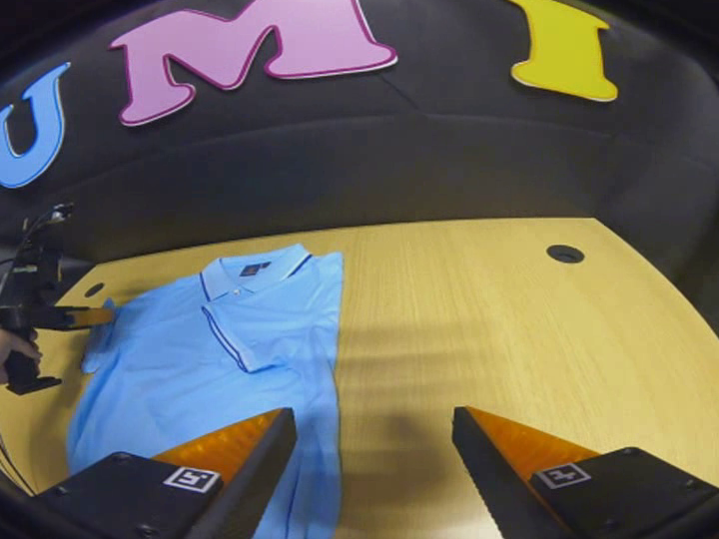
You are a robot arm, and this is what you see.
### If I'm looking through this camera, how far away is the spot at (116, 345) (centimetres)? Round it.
34 centimetres

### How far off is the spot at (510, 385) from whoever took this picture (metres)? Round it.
0.24 metres

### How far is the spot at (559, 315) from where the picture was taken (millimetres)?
307 millimetres

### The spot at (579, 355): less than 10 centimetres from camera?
no

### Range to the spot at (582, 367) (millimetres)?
241 millimetres

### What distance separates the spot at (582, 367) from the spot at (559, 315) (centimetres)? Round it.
8 centimetres

